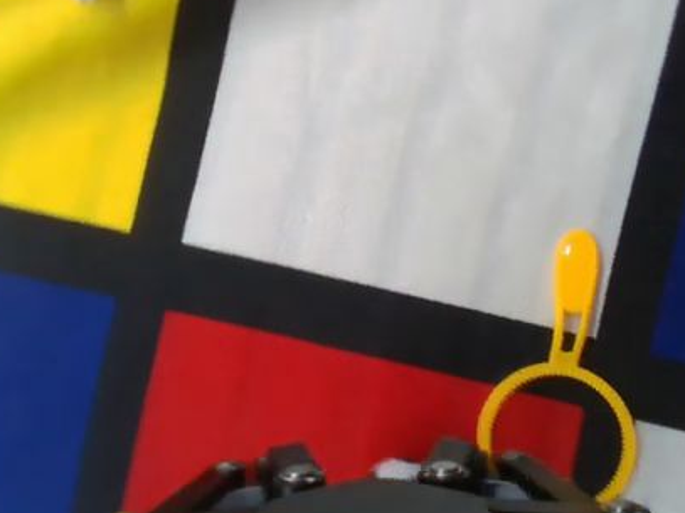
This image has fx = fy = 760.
Please tell me the depth of pixel (x=591, y=327) as seen from the camera.

Depth: 12.0 inches.

Please tell me the depth of pixel (x=298, y=108) as seen from the camera.

Depth: 12.1 inches.

Please tell me the depth of pixel (x=551, y=91) as seen from the camera.

Depth: 11.8 inches.

Please tell me the depth of pixel (x=342, y=84) as seen from the camera.

Depth: 12.1 inches.

Please tell me the depth of pixel (x=472, y=194) as seen from the camera.

Depth: 12.0 inches.

